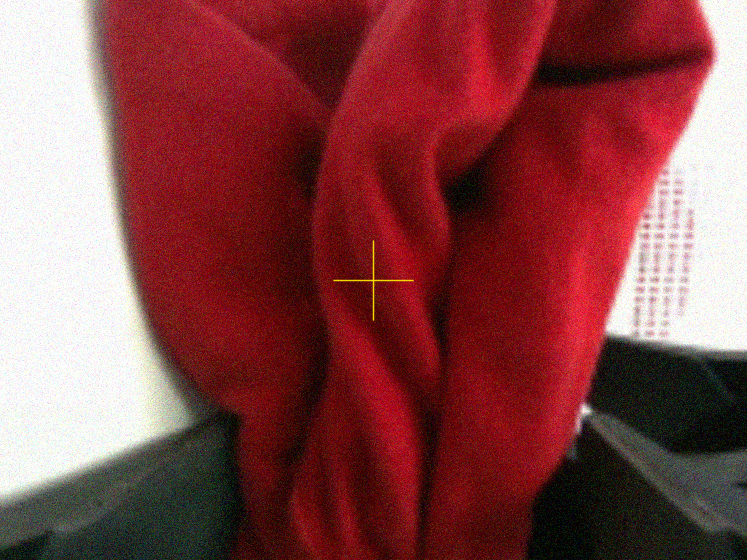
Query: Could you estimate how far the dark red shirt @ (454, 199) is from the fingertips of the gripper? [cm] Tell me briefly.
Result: About 6.0 centimeters from the dark red shirt @ (454, 199).
